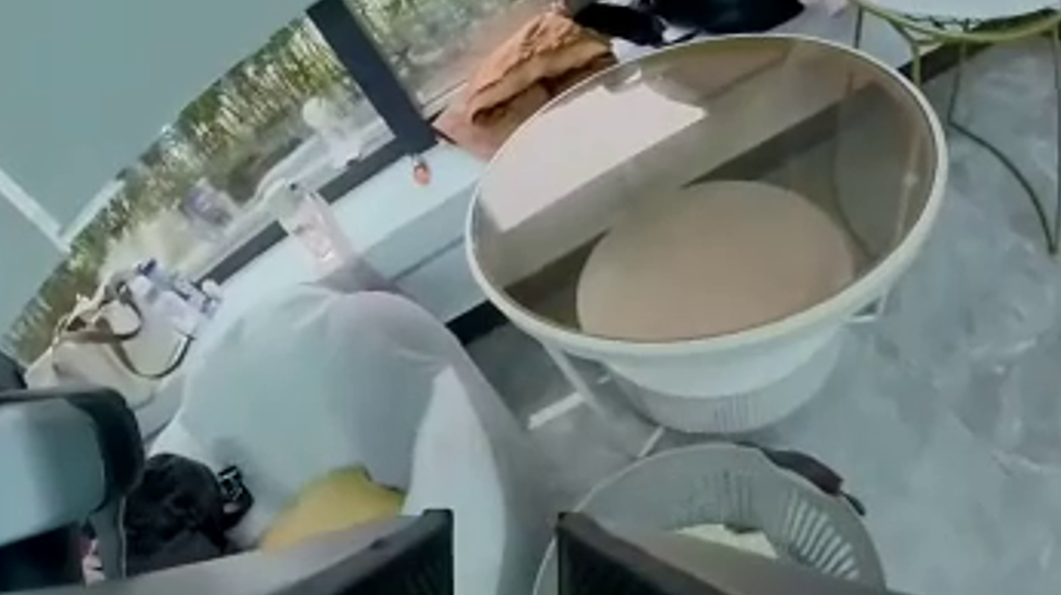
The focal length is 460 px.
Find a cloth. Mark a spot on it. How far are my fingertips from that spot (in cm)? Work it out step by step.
Where the fingertips would meet: at (472, 506), depth ~ 10.7 cm
Cloth: at (550, 53), depth ~ 80.8 cm
Forward = object depth - fingertip depth = 80.8 - 10.7 = 70.1 cm
Right of the fingertips ~ 9.9 cm
Down from the fingertips ~ -49.4 cm
Total distance = sqrt(forward**2 + right**2 + down**2) = sqrt(70.1**2 + 9.9**2 + (-49.4)**2) = 86.3 cm
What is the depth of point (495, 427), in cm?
58.2
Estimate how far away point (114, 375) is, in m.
0.939
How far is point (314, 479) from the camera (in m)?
0.841
